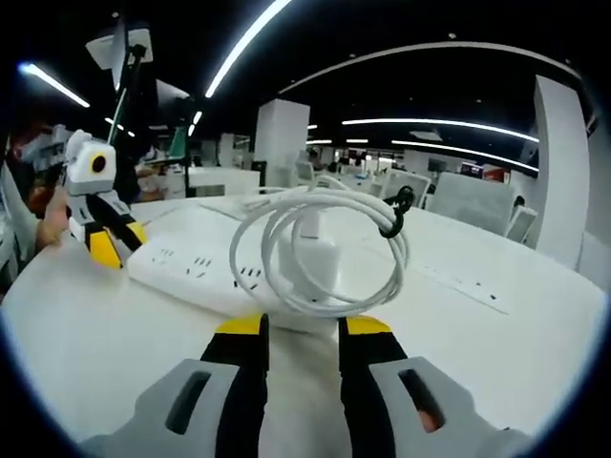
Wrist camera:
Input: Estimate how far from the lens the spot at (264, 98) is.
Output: 424.6 centimetres.
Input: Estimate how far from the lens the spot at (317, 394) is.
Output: 8.3 centimetres.
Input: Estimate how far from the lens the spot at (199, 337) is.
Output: 11.2 centimetres.
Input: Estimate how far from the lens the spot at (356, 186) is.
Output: 250.4 centimetres.
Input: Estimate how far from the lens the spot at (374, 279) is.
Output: 21.2 centimetres.
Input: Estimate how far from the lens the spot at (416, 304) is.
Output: 16.6 centimetres.
